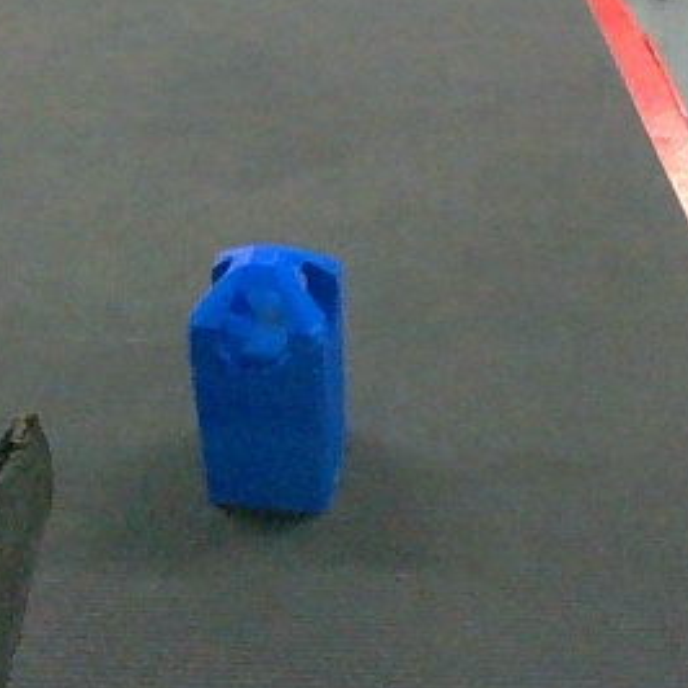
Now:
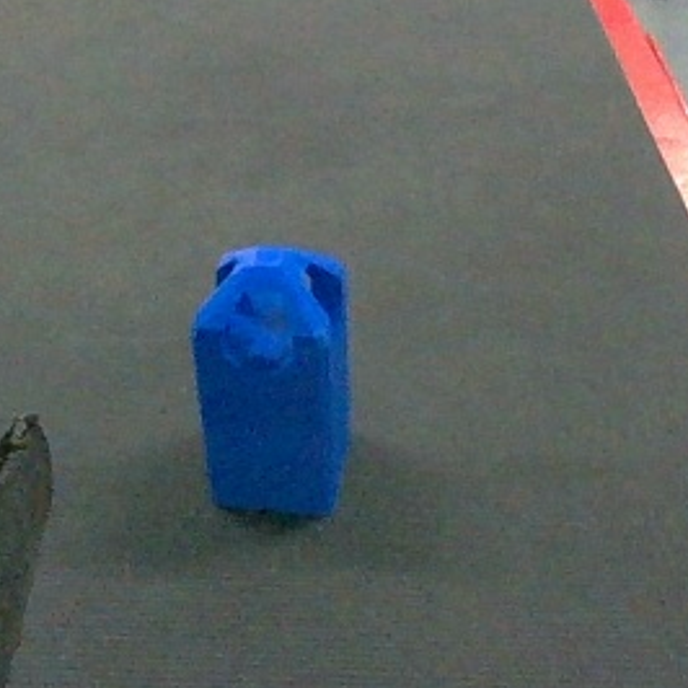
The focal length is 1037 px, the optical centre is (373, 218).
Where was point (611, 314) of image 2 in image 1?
[607, 312]
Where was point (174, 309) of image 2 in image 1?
[170, 307]
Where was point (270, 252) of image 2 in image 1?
[265, 250]
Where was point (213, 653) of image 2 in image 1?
[208, 650]
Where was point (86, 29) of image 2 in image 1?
[84, 30]
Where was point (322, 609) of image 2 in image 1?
[317, 606]
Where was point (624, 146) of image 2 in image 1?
[621, 145]
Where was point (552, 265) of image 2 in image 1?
[548, 263]
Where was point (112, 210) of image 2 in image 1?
[109, 210]
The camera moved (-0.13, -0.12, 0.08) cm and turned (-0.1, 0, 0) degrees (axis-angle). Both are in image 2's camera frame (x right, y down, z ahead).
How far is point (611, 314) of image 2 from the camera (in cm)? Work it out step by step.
In image 1: (607, 312)
Lens distortion: small
With the camera's turn undone = (607, 312) rotated by (0.1, 0, 0) degrees = (607, 310)
Parallax in x = 607 − 611 = -4 px, too small to triangulate
Depth by eye ≈ 47.8 cm
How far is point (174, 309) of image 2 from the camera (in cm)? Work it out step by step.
In image 1: (170, 307)
Lens distortion: small
With the camera's turn undone = (170, 307) rotated by (0.1, 0, 0) degrees = (170, 305)
Parallax in x = 170 − 174 = -4 px, too small to triangulate
Depth by eye ≈ 48.1 cm
